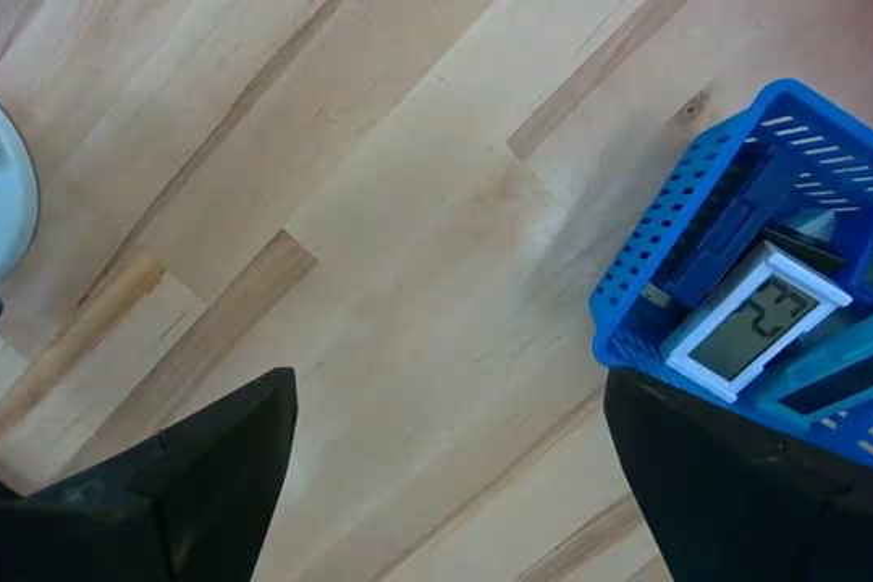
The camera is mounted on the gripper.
How far is the white digital clock in front of your fingers, counting only the direction they point (cm)? Return JSON. Answer: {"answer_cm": 9.7}
From the wrist cam's point of view, where is the blue basket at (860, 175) relative to the gripper's aim, horizontally and vertically (cm)? Return JSON. Use signs: + is right and down. Answer: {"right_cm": 15.9, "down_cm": -3.2}
To grab the white digital clock, do I steer left or right? Return JSON. Answer: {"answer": "right"}
